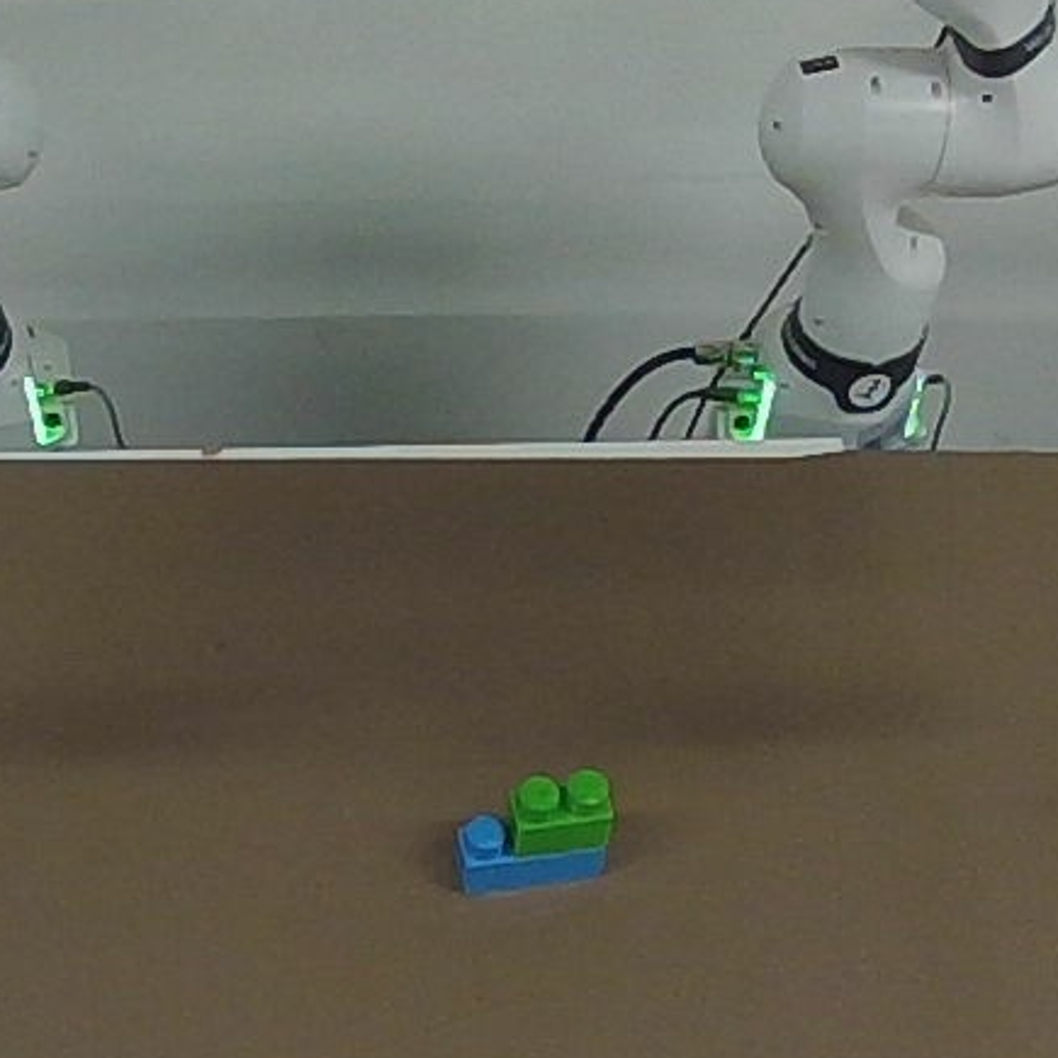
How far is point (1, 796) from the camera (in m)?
1.044
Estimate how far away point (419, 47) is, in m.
1.617
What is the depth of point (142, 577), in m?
1.167
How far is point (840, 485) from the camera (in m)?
1.232
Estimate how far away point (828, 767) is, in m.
1.074
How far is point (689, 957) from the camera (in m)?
0.981
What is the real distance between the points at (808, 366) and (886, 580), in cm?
26.0
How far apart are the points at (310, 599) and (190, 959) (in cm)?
31.8
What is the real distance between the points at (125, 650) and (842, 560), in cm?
56.4
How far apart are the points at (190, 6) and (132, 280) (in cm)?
36.5
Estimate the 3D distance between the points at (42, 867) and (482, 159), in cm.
110.3
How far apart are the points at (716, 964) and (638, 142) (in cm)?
112.6
